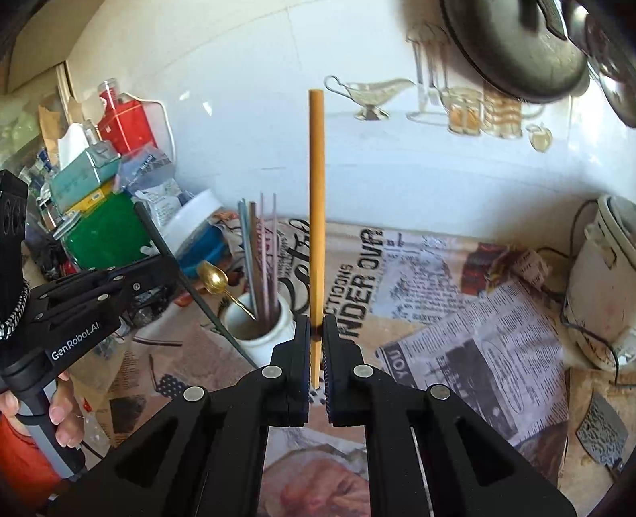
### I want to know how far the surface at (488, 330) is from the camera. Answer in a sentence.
From where the picture was taken, the surface at (488, 330) is about 30.8 cm away.

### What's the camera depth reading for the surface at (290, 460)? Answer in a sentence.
From where the picture was taken, the surface at (290, 460) is about 23.2 cm away.

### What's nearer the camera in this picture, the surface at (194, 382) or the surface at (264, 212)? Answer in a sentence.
For the surface at (194, 382) versus the surface at (264, 212), closer to the camera is the surface at (194, 382).

